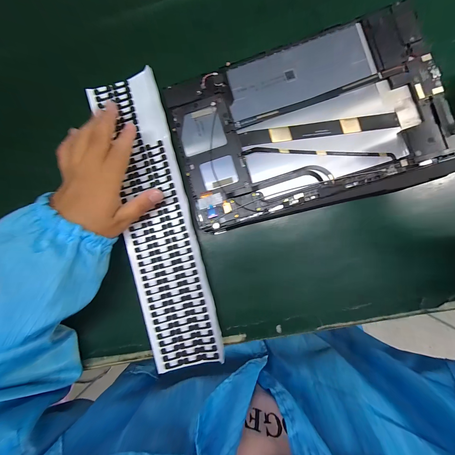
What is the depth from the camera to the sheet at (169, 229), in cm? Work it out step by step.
Edge pixels: (118, 82), (192, 365)
Actual size across the line of sight ≈ 31.4 cm
Size in the image = √((192 − 118)² + (365 − 82)²) = 293 px
Focal length ≈ 210 px
Depth = focal length × actual size ÷ size in the image = 210 × 31.4 ÷ 293 = 22.5 cm
